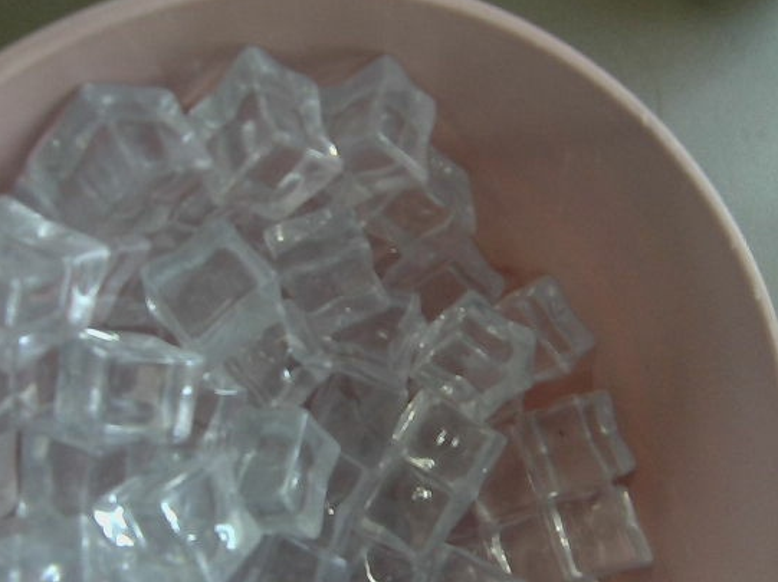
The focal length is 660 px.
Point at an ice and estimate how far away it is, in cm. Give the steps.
Pixel: (259, 128)
Edge pixels: (216, 199), (313, 84)
Size in the image = √((313 - 216)² + (199 - 84)²) = 150 px
Real size ≈ 3.1 cm
Depth = focal length × real size / size in the image = 660 × 3.1 / 150 = 13.6 cm
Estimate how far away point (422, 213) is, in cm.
16.3
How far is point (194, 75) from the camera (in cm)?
12.7
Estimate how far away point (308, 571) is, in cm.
16.6
